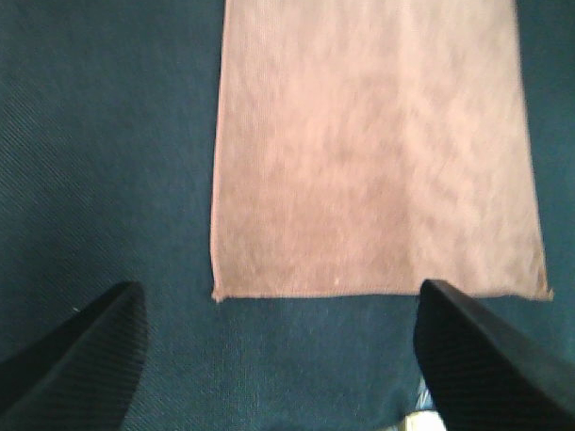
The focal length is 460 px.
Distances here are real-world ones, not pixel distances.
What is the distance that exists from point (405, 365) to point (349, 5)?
0.948ft

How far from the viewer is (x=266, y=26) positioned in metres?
0.34

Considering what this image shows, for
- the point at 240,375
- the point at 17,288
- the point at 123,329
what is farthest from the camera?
the point at 240,375

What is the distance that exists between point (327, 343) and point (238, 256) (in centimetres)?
8.8

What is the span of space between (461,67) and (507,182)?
0.385 feet

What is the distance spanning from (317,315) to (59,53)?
0.751ft

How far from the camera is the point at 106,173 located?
10.47 inches

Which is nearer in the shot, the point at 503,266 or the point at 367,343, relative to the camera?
the point at 367,343

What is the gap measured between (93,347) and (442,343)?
7.3 centimetres

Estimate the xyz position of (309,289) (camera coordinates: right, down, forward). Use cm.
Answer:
(1.5, 5.1, 32.2)

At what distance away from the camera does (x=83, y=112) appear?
0.867 feet

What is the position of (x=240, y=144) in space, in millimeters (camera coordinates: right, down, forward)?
(-32, -48, 311)

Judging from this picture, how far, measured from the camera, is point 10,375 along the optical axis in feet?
0.25

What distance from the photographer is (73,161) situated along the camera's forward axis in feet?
0.85

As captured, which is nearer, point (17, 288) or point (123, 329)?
point (123, 329)

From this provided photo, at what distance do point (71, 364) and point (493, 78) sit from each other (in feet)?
1.56

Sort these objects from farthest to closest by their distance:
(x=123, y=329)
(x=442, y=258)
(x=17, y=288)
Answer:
(x=442, y=258), (x=17, y=288), (x=123, y=329)

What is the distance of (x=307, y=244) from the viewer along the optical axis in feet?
1.07

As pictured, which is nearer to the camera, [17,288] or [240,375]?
[17,288]

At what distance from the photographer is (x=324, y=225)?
0.34m

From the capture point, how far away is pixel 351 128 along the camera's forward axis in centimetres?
36.1

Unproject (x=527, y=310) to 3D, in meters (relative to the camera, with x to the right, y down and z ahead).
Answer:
(0.219, 0.086, 0.437)

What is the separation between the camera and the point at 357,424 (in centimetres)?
32.9
